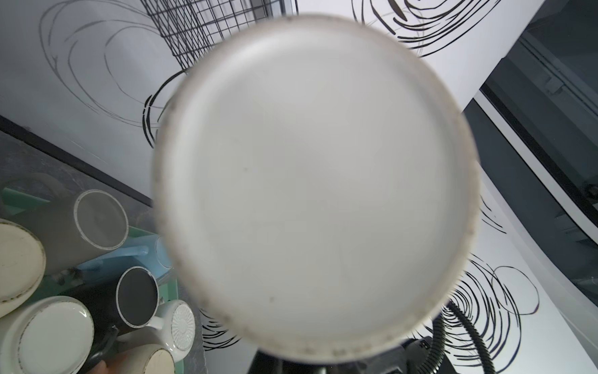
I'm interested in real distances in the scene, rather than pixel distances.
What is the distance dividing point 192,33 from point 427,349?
475 millimetres

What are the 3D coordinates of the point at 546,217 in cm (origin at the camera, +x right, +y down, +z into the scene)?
(194.5, 22.0, 172.5)

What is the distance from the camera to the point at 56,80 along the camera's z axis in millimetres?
334

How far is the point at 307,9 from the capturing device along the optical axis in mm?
346

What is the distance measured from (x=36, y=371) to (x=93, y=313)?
0.081 meters

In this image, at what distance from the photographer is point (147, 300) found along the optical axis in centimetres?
33.7

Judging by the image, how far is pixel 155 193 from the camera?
0.073 metres

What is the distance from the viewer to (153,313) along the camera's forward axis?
0.340 meters

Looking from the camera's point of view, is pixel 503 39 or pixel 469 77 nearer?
pixel 503 39

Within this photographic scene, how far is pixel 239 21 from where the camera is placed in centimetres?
31.6

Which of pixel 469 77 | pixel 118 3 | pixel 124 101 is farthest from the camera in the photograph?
pixel 469 77

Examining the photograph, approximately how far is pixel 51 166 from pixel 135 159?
132 millimetres

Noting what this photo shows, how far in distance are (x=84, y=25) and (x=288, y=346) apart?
42.9cm

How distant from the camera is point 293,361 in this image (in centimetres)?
6.4

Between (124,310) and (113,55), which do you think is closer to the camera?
(124,310)

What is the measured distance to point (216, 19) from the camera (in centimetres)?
31.2

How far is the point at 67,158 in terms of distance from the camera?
41.7 cm

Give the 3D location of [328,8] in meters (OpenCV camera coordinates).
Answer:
(0.046, -0.259, 0.353)

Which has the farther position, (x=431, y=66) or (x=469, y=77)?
(x=469, y=77)

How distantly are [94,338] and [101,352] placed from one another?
1.8 cm

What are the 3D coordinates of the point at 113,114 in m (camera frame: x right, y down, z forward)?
(-0.321, -0.117, 0.400)

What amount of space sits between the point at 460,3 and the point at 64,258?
0.696 metres

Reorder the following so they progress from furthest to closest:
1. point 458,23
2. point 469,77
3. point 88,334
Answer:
point 469,77, point 458,23, point 88,334
